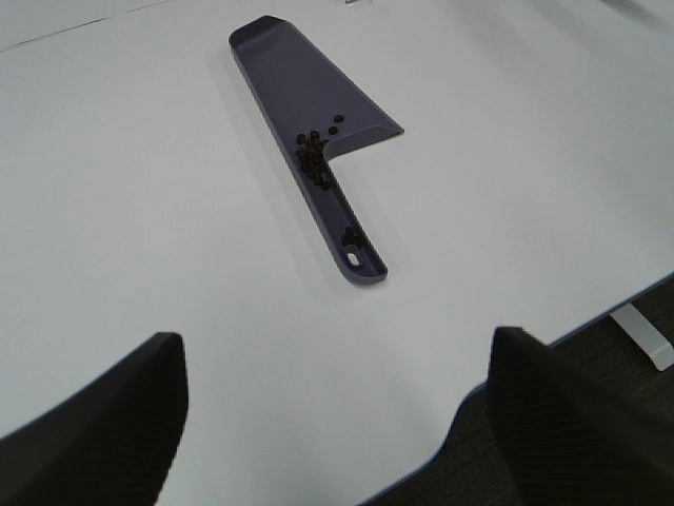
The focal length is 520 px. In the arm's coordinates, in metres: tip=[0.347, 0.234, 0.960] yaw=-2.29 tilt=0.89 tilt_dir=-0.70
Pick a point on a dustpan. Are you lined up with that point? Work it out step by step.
Dustpan: pixel (300, 85)
Going straight down, the gripper lands at: (333, 472)
Error right in the picture ≈ -0.036 m
Error up in the picture ≈ 0.359 m
Picture right, in the arm's axes = (cos(yaw), sin(yaw)) = (cos(-2.29), sin(-2.29)) = (-0.659, -0.752)
Picture up, in the arm's axes = (-sin(yaw), cos(yaw)) = (0.752, -0.659)
Move = error right × picture right + error up × picture up = -0.036 × (-0.659, -0.752) + 0.359 × (0.752, -0.659) = (0.294, -0.210) m
Goal = tip + move = (0.347, 0.234) + (0.294, -0.210) = (0.641, 0.024) m
Length of the move = √(0.294² + (-0.210)²) = 0.361 m
Lined up (within 0.02 m)? 0.361 ≥ 0.02, so no
